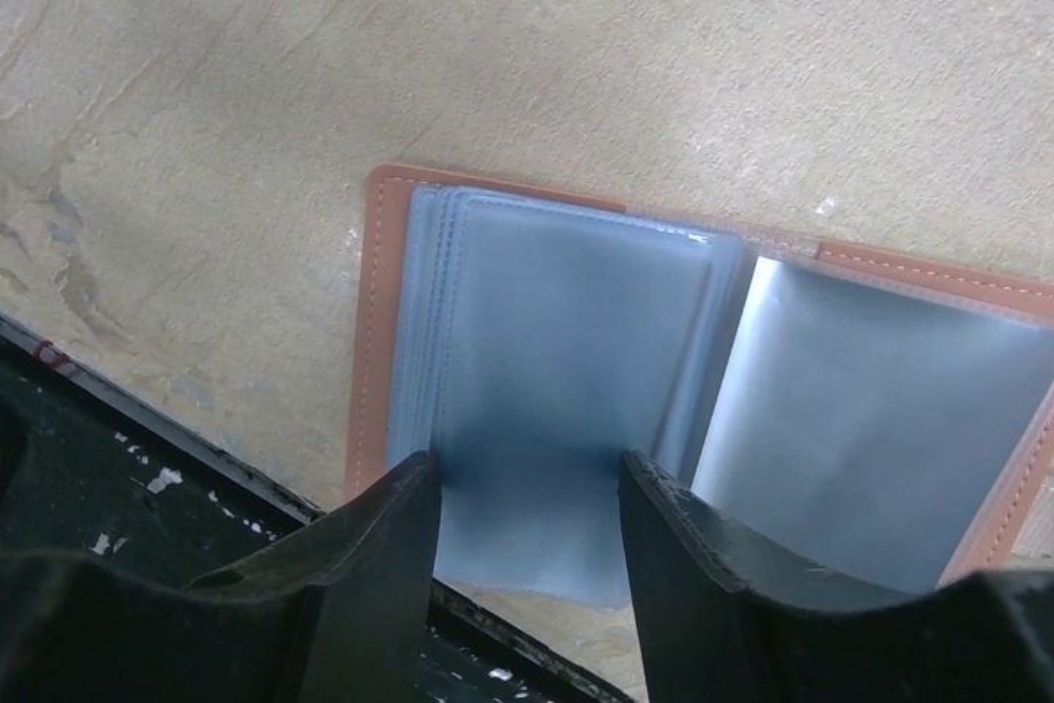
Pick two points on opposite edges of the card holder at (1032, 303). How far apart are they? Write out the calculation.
Real size ≈ 17.2 cm
Edge pixels: (356, 359), (1041, 480)
Apparent size = √((1041 - 356)² + (480 - 359)²) = 696 px
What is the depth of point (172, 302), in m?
0.165
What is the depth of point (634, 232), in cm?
13.6
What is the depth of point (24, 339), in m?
0.173
